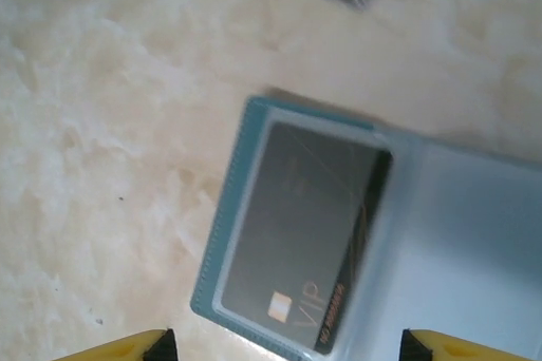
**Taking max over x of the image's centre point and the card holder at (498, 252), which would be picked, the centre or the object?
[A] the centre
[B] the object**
[B] the object

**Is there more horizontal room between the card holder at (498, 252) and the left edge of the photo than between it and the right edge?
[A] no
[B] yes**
[B] yes

